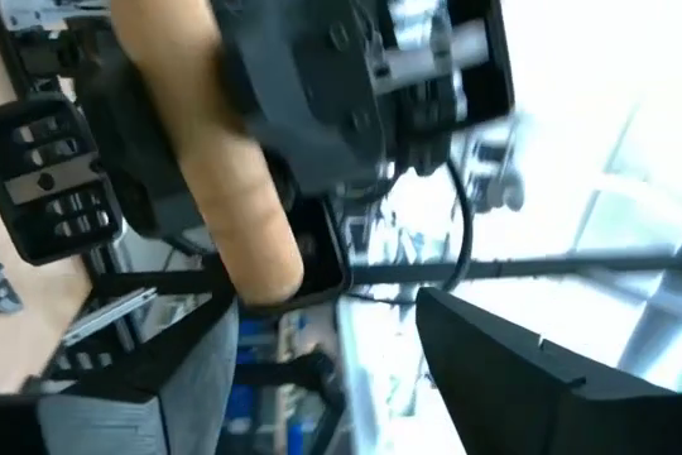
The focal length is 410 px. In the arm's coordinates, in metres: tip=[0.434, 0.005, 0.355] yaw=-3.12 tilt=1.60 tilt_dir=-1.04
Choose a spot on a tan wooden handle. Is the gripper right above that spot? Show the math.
Tan wooden handle: at (210, 166)
Going straight down, the gripper lands: left of the image
Error right in the image ≈ -0.029 m (measured parallel to the ground, though from here the point appears right of the landing spot)
Error up in the image ≈ -0.033 m
Image right, in the arm's axes = (cos(yaw), sin(yaw)) = (cos(-3.12), sin(-3.12)) = (-1.000, -0.022)
Image up, in the arm's axes = (-sin(yaw), cos(yaw)) = (0.022, -1.000)
Move = error right × image right + error up × image up = -0.029 × (-1.000, -0.022) + (-0.033) × (0.022, -1.000) = (0.028, 0.034) m
Goal = tip + move = (0.434, 0.005) + (0.028, 0.034) = (0.462, 0.039) m
Length of the move = √(0.028² + 0.034²) = 0.044 m
Lined up (within 0.02 m)? 0.044 ≥ 0.02, so no
